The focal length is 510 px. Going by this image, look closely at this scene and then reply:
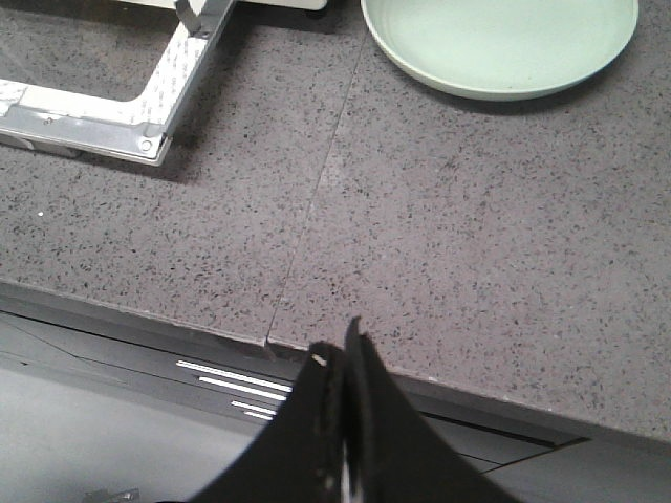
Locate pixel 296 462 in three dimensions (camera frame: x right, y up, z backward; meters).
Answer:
(-0.005, -0.030, -0.070)

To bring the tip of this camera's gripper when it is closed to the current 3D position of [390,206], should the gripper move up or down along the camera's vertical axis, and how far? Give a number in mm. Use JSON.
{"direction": "up", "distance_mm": 53}

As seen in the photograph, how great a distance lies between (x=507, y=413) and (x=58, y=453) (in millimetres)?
1036

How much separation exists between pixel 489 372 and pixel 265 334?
4.99 inches

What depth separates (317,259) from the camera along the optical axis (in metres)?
0.321

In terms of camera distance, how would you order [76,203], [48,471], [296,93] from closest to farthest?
[76,203]
[296,93]
[48,471]

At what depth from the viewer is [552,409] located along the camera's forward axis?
0.273 metres

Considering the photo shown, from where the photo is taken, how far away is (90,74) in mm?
406

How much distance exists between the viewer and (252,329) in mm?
303

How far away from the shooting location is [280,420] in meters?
0.081

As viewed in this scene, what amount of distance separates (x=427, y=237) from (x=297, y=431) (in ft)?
0.838

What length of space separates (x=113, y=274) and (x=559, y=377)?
0.879ft

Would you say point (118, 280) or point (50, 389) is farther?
point (50, 389)

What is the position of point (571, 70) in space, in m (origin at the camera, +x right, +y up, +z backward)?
(0.166, 0.117, -0.361)

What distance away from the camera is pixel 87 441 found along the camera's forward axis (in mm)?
1041

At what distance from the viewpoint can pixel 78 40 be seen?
42.5 centimetres

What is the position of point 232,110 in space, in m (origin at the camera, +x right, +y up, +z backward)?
(-0.074, 0.095, -0.381)

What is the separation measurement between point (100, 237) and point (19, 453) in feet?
3.122

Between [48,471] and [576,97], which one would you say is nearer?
[576,97]

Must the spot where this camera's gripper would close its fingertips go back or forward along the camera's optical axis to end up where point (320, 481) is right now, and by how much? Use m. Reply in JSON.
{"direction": "back", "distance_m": 0.051}

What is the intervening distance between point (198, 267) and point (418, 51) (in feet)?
0.742

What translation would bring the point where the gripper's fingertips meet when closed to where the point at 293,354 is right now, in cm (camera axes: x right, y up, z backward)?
(-2.6, -3.7, -19.0)

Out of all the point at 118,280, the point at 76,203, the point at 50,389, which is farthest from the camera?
the point at 50,389

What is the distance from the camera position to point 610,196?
0.329 meters

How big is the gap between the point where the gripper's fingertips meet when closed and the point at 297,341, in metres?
0.185

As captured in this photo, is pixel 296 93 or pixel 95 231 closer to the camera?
pixel 95 231

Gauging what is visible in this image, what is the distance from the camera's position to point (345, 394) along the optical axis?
0.095 meters
